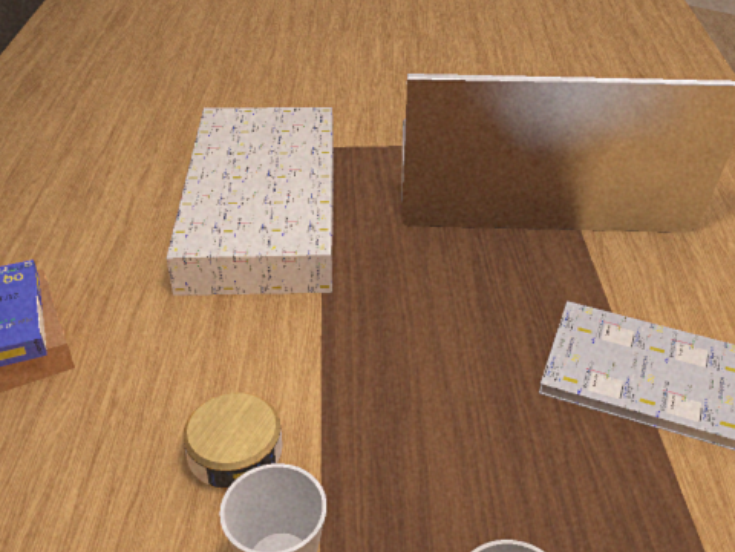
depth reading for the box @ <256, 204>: 96.9 cm
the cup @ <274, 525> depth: 70.5 cm
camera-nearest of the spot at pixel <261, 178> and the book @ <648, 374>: The book @ <648, 374>
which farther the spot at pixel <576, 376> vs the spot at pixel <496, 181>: The spot at pixel <496, 181>
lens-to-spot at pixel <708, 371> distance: 83.0 cm
